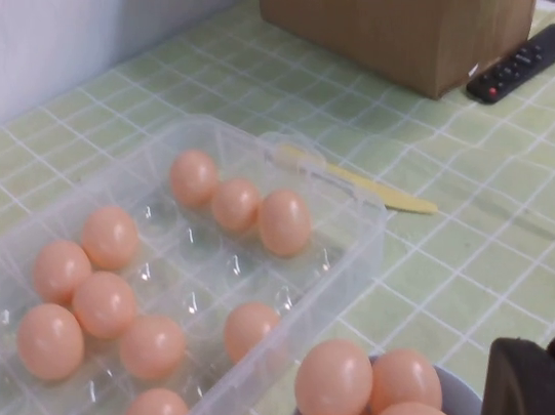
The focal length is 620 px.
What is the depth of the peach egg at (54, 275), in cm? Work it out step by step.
True size: about 4.5 cm
Opposite edges: (40, 295), (78, 245)
Size in the image = sqrt((78 - 40)^2 + (295 - 245)^2) = 63 px
Depth = focal length * true size / size in the image = 620 * 4.5 / 63 = 44.3 cm
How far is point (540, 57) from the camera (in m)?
0.662
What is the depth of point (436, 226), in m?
0.516
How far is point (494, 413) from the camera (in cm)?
11.2
